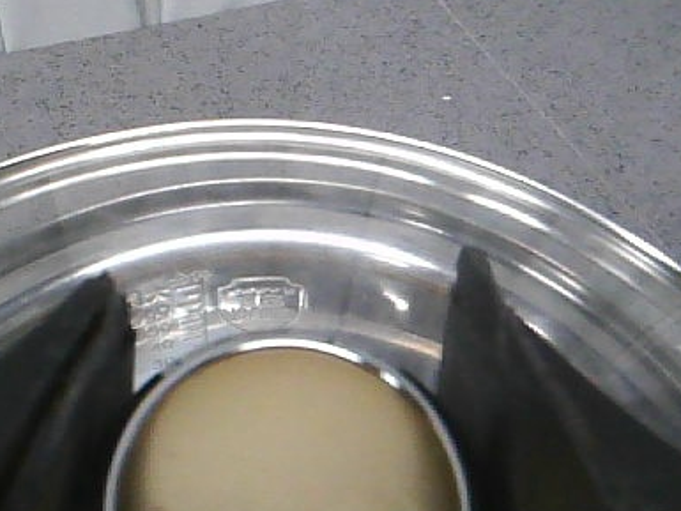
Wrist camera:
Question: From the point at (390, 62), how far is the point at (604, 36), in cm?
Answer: 14.4

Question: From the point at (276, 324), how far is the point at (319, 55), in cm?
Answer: 34.7

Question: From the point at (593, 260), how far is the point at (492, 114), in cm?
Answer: 32.4

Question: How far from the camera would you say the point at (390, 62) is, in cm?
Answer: 51.7

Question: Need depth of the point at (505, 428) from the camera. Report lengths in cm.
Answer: 10.2

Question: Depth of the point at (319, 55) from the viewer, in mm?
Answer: 515

